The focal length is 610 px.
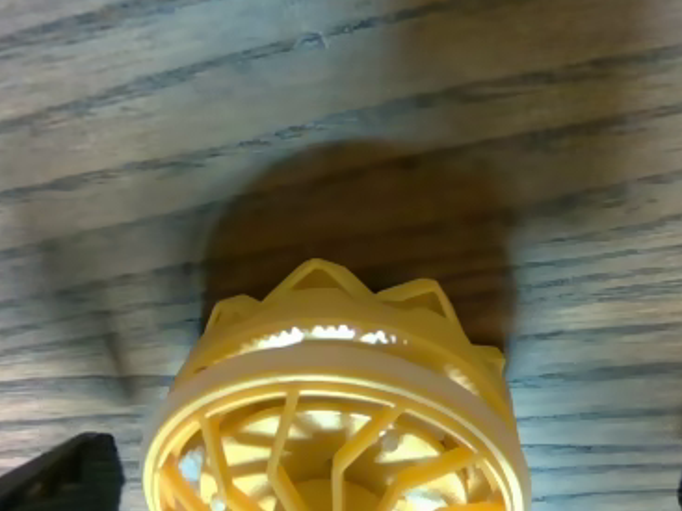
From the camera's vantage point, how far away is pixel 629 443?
0.327 ft

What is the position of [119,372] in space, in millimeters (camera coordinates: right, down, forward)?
(-36, 19, 104)

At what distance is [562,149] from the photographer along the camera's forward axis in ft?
0.244

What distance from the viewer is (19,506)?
3.02 inches

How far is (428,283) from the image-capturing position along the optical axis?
8.6 centimetres

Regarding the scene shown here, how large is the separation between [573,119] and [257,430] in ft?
0.177

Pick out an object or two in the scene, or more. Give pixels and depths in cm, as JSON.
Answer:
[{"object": "yellow ribbed toy", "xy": [339, 428], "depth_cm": 7.1}]

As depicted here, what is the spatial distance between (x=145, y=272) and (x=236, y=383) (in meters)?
0.031

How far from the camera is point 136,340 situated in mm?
100

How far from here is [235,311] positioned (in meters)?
0.087

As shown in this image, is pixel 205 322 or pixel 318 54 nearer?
pixel 318 54

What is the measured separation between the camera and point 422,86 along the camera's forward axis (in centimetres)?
7.2

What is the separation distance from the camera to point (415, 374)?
69mm

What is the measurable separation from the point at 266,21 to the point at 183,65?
0.012 meters

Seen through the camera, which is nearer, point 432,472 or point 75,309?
point 432,472

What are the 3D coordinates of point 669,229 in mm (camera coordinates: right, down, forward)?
(45, -4, 78)
